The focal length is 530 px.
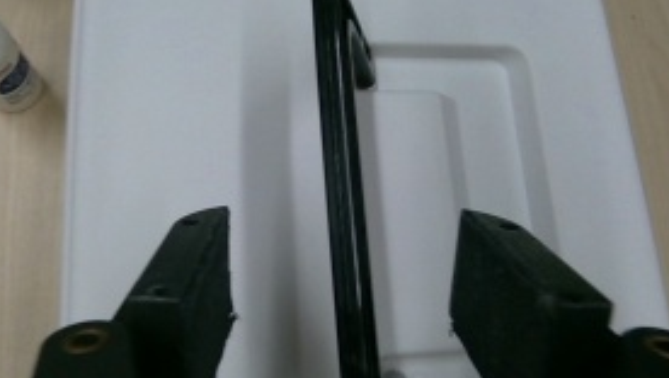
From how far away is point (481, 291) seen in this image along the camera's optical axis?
0.300 feet

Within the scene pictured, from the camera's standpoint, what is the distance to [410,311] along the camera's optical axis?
146 mm

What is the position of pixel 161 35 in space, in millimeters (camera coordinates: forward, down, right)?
(162, -48, -54)

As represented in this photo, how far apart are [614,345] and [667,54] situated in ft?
1.264

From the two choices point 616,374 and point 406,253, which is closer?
point 616,374

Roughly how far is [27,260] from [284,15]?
196 mm

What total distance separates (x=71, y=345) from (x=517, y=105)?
158 mm

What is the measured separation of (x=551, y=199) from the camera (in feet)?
0.553

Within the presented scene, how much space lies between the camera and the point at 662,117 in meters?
0.372

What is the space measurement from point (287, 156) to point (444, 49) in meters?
0.066

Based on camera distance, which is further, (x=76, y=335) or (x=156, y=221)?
(x=156, y=221)

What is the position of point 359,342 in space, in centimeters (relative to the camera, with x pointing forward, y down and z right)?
(11.8, 3.5, 0.6)

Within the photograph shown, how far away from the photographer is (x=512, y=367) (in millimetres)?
81

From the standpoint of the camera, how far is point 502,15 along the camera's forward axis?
0.611ft

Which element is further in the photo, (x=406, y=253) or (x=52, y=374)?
(x=406, y=253)

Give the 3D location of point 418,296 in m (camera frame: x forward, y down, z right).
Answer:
(0.148, 0.030, 0.023)

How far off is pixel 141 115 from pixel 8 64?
0.471ft

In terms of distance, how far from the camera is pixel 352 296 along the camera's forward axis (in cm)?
11.6

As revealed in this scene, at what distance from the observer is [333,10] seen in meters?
0.128

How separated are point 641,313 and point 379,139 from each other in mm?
93

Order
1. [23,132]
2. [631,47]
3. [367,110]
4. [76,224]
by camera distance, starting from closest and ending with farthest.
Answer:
[76,224]
[367,110]
[23,132]
[631,47]

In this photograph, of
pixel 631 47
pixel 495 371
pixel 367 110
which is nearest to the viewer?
pixel 495 371

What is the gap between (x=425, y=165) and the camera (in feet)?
0.530
